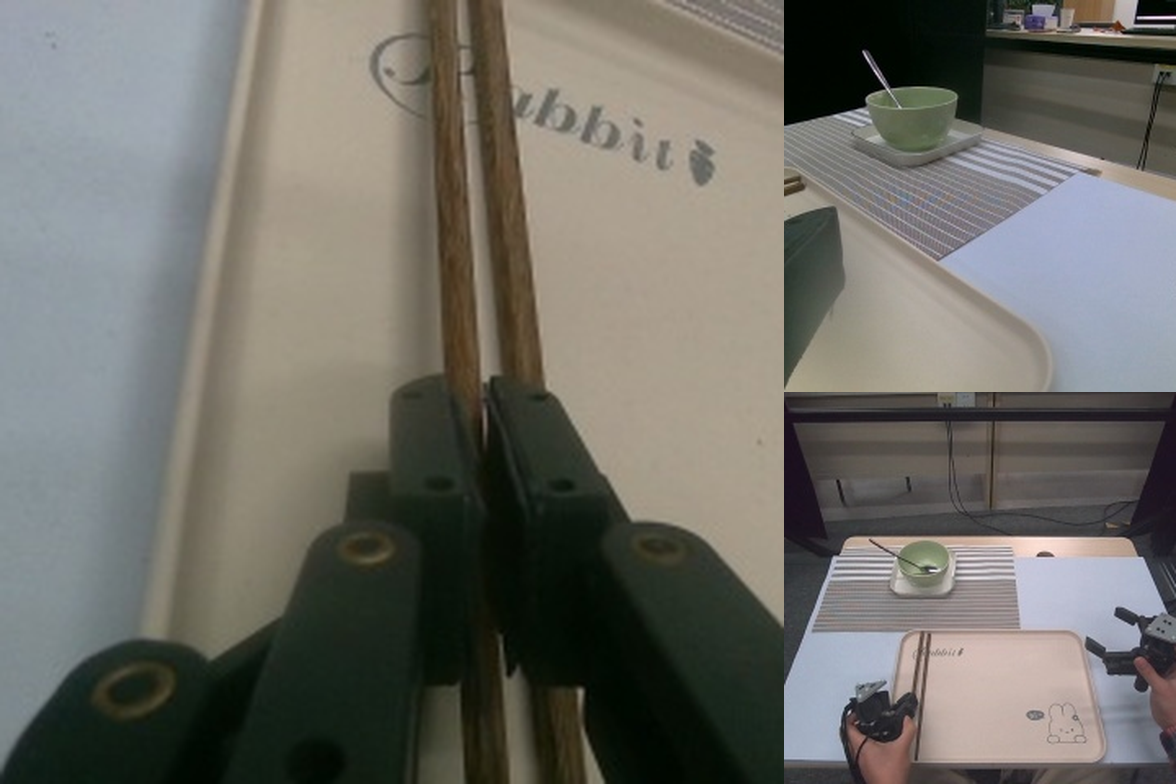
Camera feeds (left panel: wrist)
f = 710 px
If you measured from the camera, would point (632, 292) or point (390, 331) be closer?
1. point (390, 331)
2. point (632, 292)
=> 1.
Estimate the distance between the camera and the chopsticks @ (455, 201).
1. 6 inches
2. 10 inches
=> 1.
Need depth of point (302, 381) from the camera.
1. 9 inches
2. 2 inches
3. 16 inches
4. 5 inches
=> 4.
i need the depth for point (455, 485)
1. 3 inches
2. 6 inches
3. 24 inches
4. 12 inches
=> 1.
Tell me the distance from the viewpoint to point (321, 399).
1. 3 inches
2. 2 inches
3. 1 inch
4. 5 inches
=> 4.
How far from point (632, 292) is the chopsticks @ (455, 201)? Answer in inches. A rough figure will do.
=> 2 inches.
